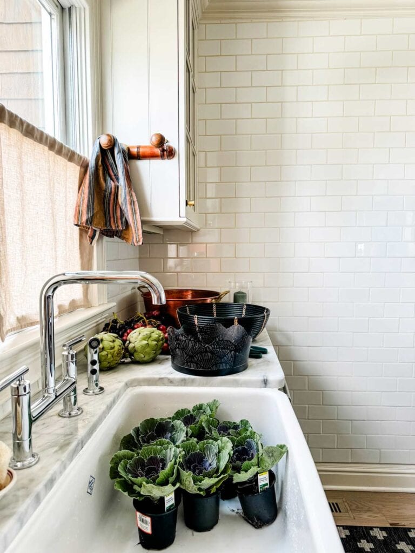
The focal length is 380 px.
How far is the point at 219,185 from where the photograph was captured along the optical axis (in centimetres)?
214

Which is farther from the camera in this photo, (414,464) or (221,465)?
(414,464)

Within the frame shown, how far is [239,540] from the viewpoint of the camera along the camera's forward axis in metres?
0.80

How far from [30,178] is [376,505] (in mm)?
2284

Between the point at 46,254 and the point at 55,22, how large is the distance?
855 mm

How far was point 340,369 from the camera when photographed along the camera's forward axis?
2.16 m

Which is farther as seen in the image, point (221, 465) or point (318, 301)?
point (318, 301)

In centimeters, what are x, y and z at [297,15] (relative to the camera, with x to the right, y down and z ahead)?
(48, -139, 203)

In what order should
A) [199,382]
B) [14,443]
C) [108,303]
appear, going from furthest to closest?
[108,303]
[199,382]
[14,443]

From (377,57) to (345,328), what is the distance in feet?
4.81

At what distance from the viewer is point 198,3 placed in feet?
6.23

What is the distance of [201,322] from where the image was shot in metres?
1.36

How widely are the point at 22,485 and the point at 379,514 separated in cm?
201

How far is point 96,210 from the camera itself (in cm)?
129

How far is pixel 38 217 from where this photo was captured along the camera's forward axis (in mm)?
1064

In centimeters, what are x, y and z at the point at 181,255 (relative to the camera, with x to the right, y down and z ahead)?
(-15, -12, 218)

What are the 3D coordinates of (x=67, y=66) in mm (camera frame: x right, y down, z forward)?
(-513, -770, 1397)

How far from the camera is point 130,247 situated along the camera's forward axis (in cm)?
197

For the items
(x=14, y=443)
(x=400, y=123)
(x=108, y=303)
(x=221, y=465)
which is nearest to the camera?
(x=14, y=443)

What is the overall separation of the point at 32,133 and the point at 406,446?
7.78 feet

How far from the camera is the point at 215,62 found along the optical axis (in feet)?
6.81

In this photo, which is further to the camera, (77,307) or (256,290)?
(256,290)

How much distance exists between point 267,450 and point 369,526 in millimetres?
1513
